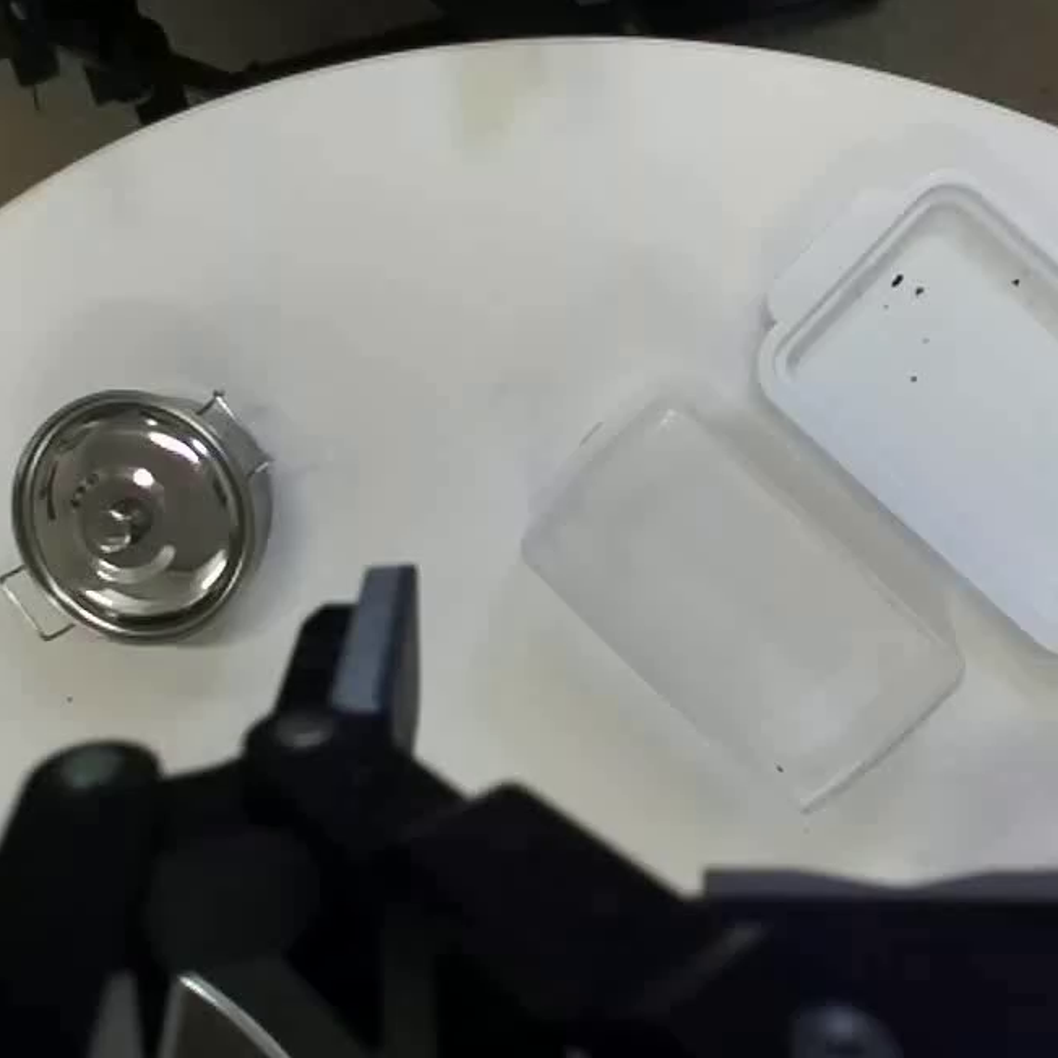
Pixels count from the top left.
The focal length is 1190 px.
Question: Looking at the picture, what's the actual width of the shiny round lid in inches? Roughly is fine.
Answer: 4 in

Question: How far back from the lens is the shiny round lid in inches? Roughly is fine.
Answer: 17 in

